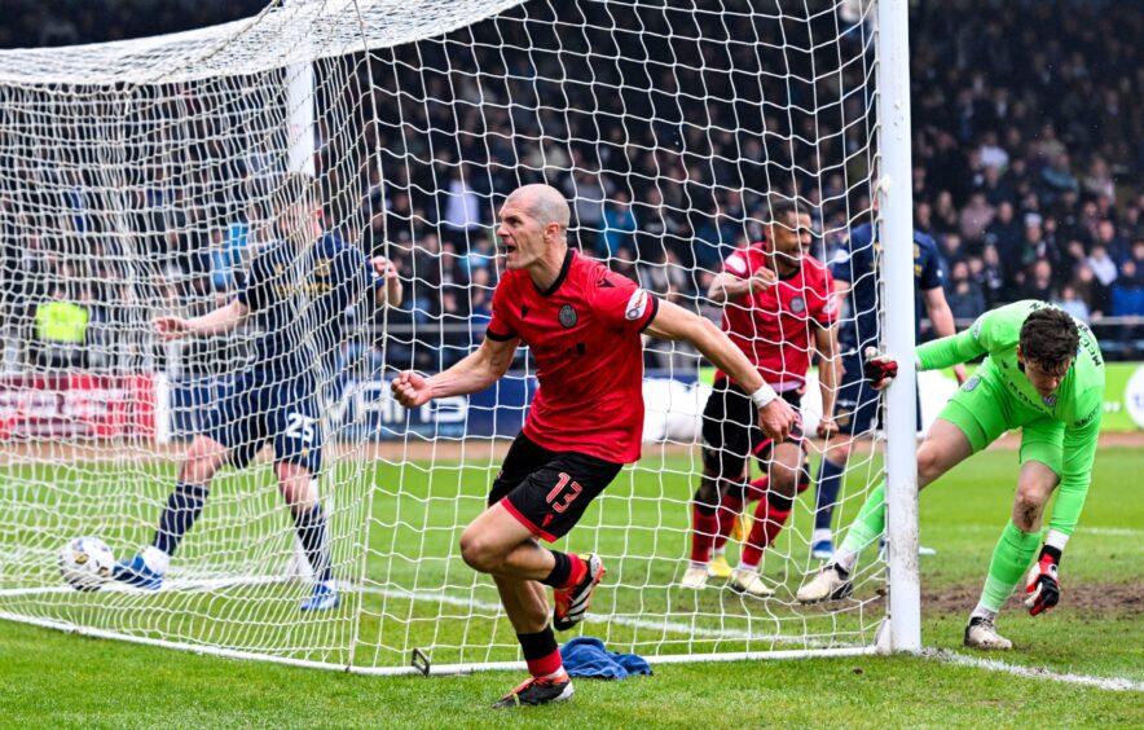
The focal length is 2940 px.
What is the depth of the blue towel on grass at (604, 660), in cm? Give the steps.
Edge pixels: (561, 657), (649, 663)
Real size ≈ 36.2 cm
Size in the image = √((649 - 561)² + (663 - 657)²) = 88 px
Depth = focal length × real size / size in the image = 2940 × 36.2 / 88 = 1209.4 cm
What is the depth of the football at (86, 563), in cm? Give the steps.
Edge pixels: (57, 563), (115, 563)
Real size ≈ 31.1 cm
Size in the image = 115 - 57 = 58 px
Depth = focal length × real size / size in the image = 2940 × 31.1 / 58 = 1576.4 cm
